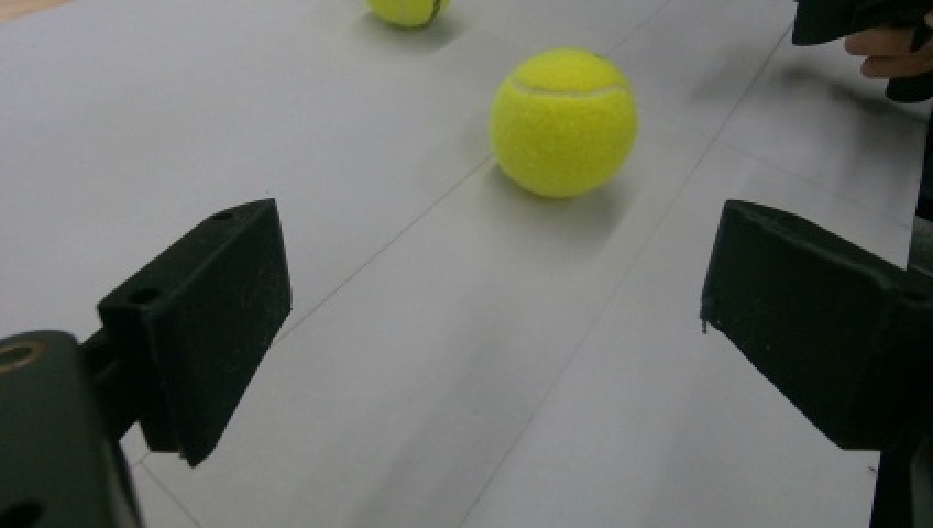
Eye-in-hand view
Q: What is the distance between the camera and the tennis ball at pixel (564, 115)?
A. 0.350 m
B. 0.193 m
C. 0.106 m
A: B.
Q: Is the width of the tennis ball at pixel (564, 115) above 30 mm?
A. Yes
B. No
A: A.
